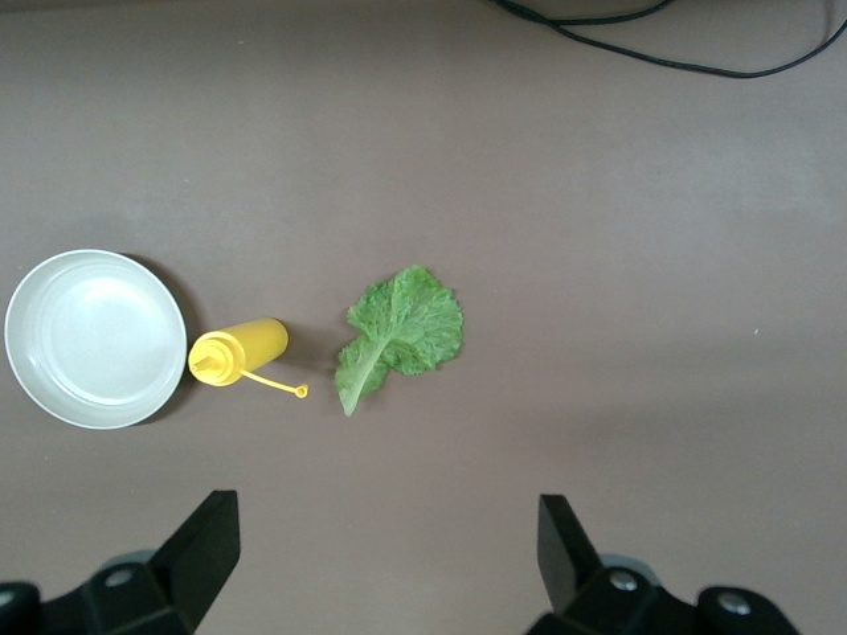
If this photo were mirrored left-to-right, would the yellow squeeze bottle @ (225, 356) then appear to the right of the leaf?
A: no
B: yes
B

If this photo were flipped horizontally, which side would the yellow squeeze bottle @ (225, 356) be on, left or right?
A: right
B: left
A

